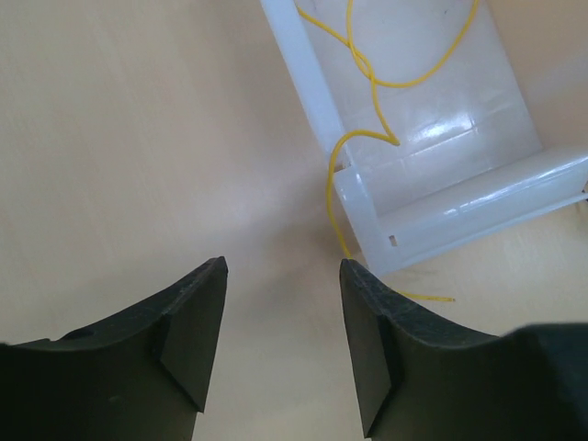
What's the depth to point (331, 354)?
roughly 8.5 inches
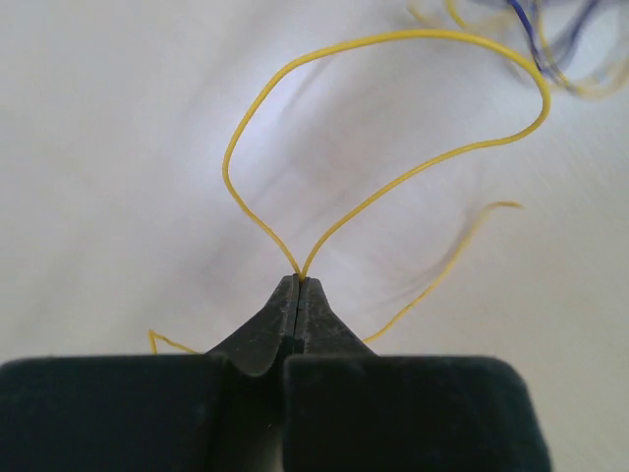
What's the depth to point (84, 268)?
roughly 8.9 inches
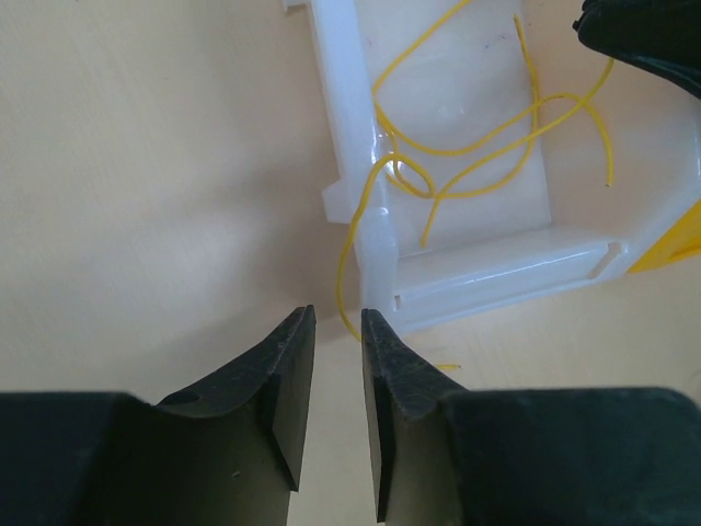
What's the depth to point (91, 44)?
roughly 6.6 inches
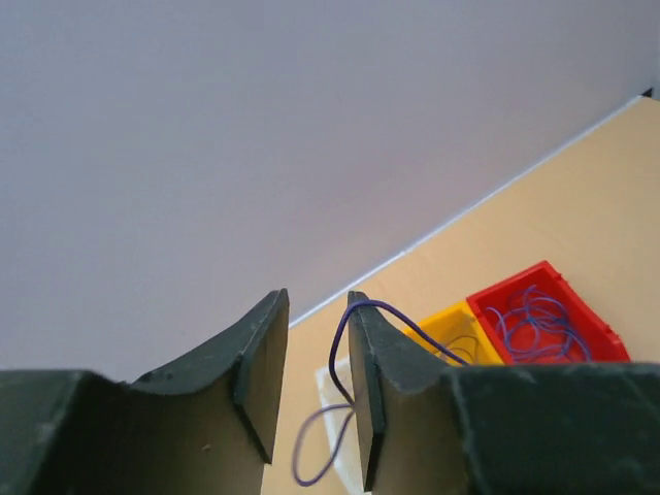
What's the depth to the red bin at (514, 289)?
roughly 21.7 inches
